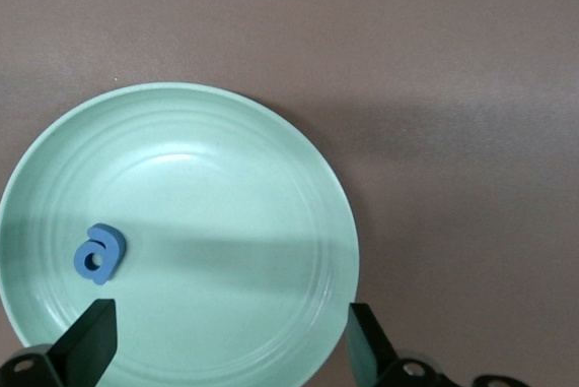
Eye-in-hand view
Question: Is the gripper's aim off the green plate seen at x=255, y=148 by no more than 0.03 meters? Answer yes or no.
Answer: No

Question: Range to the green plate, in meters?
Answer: Looks like 0.222 meters.

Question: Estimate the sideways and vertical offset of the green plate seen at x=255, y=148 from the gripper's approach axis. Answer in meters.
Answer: It's 0.009 meters to the right and 0.070 meters up in the gripper's frame.

